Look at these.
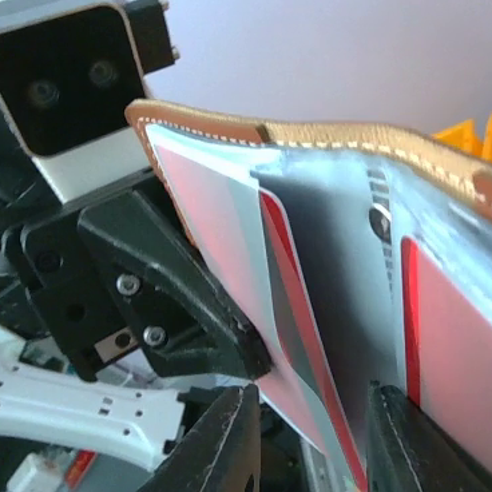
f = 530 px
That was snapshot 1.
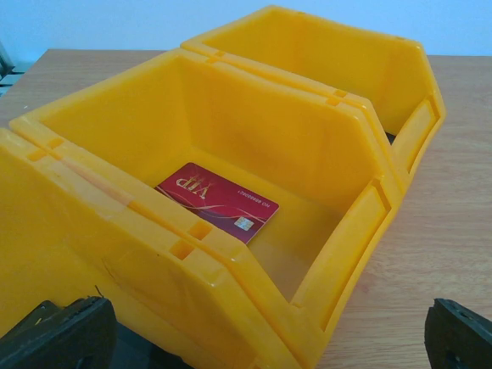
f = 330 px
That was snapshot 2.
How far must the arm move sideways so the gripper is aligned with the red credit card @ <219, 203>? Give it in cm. 4 cm left to line up with the red credit card @ <219, 203>.
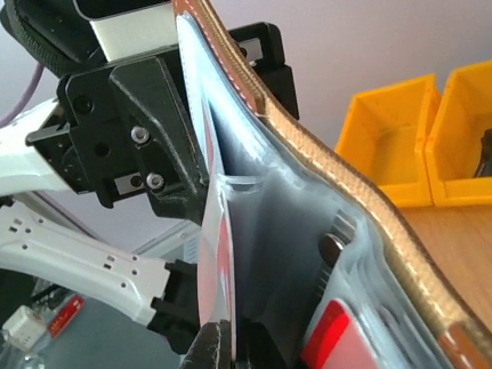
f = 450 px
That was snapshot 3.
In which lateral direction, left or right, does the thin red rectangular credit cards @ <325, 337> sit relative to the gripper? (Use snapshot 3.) The answer is right.
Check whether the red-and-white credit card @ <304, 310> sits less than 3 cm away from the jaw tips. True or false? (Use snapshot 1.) true
